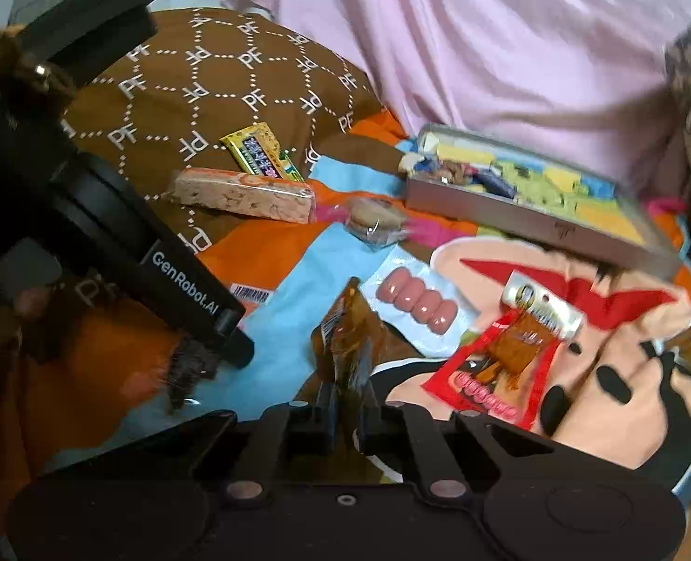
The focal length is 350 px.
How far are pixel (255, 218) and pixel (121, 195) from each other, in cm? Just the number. 22
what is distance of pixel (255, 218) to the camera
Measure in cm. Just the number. 31
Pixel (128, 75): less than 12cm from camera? no
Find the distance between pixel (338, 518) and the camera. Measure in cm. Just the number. 5
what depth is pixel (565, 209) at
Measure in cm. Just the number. 38
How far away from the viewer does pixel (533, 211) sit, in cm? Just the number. 30
